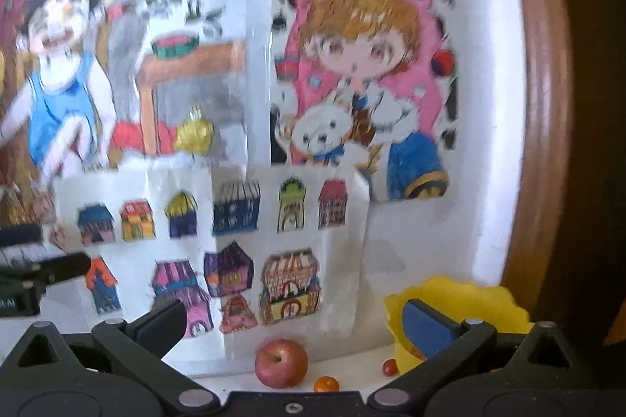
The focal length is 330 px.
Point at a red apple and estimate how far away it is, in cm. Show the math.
Position in the image: (280, 363)
Edges: (254, 363), (308, 363)
Size in the image = 308 - 254 = 54 px
Actual size: about 6.8 cm
Distance = focal length * actual size / size in the image = 330 * 6.8 / 54 = 41.6 cm
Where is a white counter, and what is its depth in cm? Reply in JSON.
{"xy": [353, 378], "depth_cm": 42.1}
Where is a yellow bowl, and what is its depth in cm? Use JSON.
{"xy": [460, 300], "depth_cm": 45.2}
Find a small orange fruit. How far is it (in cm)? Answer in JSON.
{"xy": [326, 384], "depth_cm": 38.4}
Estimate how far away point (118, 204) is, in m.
0.323
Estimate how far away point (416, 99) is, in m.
0.379
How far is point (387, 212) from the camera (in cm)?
42.0
